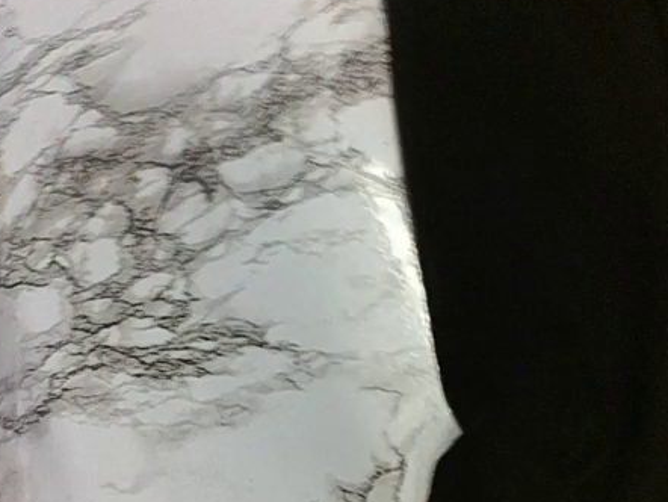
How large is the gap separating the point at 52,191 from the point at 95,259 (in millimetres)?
52

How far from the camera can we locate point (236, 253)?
22.5 cm

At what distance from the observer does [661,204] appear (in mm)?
203

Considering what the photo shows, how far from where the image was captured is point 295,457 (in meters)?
0.20

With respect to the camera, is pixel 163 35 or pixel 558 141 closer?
pixel 558 141

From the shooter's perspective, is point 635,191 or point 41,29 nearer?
point 635,191

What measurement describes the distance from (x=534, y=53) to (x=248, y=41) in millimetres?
145

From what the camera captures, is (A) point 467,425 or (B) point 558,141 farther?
(B) point 558,141

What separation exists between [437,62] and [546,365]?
150 mm

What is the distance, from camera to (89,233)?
23.7 cm

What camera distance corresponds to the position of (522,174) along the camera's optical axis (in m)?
0.21

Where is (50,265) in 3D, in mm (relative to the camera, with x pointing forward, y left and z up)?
(236, 146, -4)

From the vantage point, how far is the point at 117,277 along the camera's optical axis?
23.0 centimetres

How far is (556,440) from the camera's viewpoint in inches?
7.36

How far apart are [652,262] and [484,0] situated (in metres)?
0.16

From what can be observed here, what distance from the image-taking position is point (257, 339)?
0.706 feet

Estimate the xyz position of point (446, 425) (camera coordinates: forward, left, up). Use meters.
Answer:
(0.198, -0.046, -0.072)
